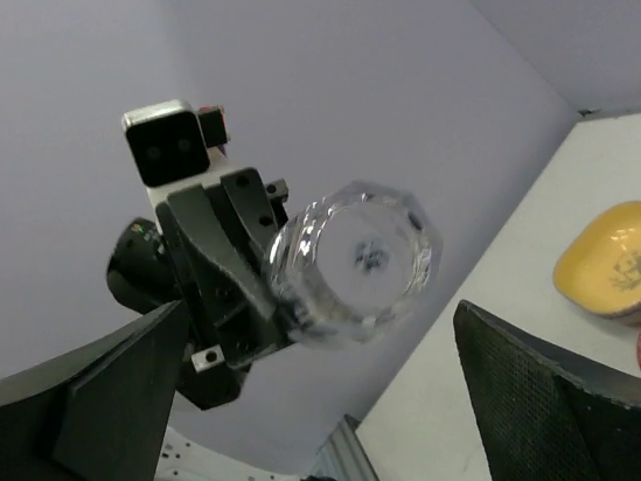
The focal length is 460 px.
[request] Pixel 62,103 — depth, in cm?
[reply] 69.6 cm
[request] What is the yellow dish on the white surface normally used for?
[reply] Holding or serving food
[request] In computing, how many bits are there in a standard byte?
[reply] Eight bits
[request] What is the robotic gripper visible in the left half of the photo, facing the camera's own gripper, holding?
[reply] A clear, faceted glass
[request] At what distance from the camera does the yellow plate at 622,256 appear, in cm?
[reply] 54.4 cm
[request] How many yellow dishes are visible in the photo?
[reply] There is one yellow dish visible.
